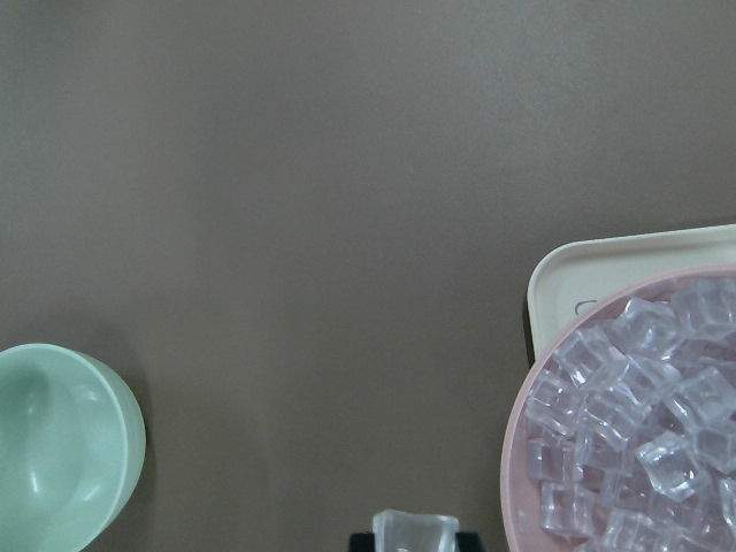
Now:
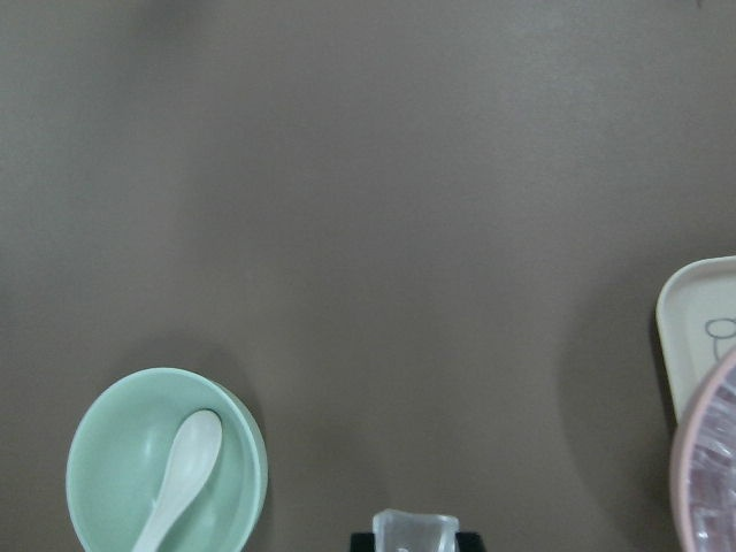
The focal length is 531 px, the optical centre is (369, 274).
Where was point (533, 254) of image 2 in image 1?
[416, 234]
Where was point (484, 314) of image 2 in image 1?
[368, 293]
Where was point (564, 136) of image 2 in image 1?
[451, 116]
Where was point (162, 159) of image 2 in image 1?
[58, 132]
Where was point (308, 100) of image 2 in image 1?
[205, 74]
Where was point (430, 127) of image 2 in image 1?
[323, 104]
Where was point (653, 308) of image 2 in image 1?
[526, 289]
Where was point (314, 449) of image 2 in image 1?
[199, 425]
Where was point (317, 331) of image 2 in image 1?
[206, 309]
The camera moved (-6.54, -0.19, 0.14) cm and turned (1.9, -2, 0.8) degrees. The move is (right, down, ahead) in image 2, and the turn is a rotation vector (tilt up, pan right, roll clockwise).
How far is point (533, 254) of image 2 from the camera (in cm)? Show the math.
In image 1: (416, 234)
Lens distortion: small
Without the rotation = (416, 234) rotated by (-1.9, 2, -0.8) degrees = (434, 251)
Disparity in x = 434 - 533 = -99 px
Pixels from centre = 434 - 369 = 65 px
Depth = (focal length * move right - pixels from centre * move ahead) / disparity = (531 * (-6.54) - 65 * 0.14) / (-99) = (-3472.74 - 9.1) / (-99) = -3481.84 / (-99) = 35.2 cm
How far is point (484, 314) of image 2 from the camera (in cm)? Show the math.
In image 1: (368, 293)
Lens distortion: small
Without the rotation = (368, 293) rotated by (-1.9, 2, -0.8) degrees = (387, 311)
Disparity in x = 387 - 484 = -97 px
Pixels from centre = 387 - 369 = 18 px
Depth = (focal length * move right - pixels from centre * move ahead) / disparity = (531 * (-6.54) - 18 * 0.14) / (-97) = (-3472.74 - 2.52) / (-97) = -3475.26 / (-97) = 35.8 cm
